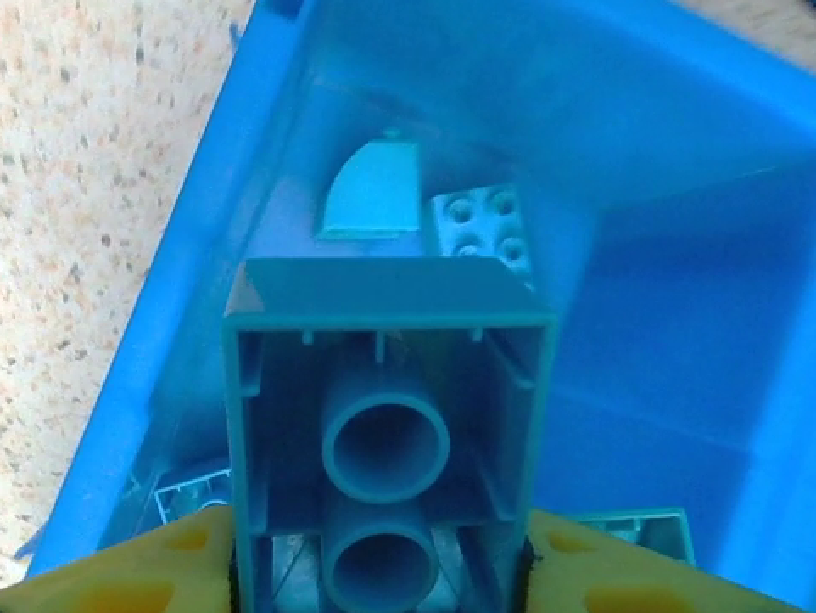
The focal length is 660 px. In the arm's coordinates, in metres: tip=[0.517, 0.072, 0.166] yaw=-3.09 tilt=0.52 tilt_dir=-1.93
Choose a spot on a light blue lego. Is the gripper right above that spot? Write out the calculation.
Light blue lego: pixel (385, 379)
Where the gripper would land: (376, 544)
Error right in the image: about -0.004 m
Error up in the image: about 0.026 m
Image right, in the arm's axes = (cos(yaw), sin(yaw)) = (cos(-3.09), sin(-3.09)) = (-0.999, -0.052)
Image up, in the arm's axes = (-sin(yaw), cos(yaw)) = (0.052, -0.999)
Move = error right * image right + error up * image up = -0.004 * (-0.999, -0.052) + 0.026 * (0.052, -0.999) = (0.005, -0.026) m
Target = tip + move = (0.517, 0.072) + (0.005, -0.026) = (0.522, 0.046) m
Distance to move = sqrt(0.005^2 + (-0.026)^2) = 0.026 m
Lined up (within 0.02 m)? 0.026 >= 0.02, so no
